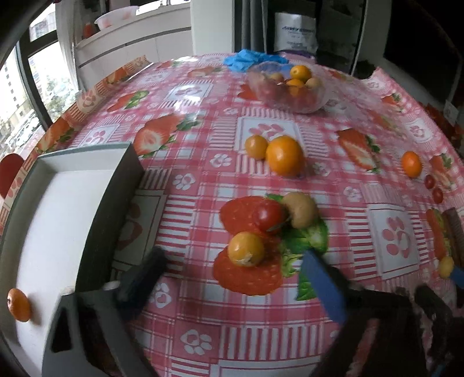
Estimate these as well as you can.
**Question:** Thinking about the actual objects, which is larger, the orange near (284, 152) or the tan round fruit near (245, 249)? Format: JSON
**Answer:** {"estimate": "orange"}

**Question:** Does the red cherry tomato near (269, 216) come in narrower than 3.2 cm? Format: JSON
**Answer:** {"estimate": true}

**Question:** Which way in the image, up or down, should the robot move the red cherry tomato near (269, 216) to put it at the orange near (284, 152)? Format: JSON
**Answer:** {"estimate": "up"}

